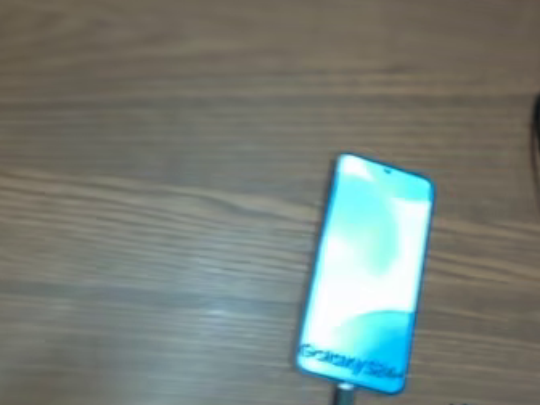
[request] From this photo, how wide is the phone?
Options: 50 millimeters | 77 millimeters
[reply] 77 millimeters
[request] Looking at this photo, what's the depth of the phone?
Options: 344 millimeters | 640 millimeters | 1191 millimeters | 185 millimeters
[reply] 344 millimeters
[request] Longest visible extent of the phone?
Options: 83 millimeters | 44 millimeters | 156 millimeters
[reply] 156 millimeters
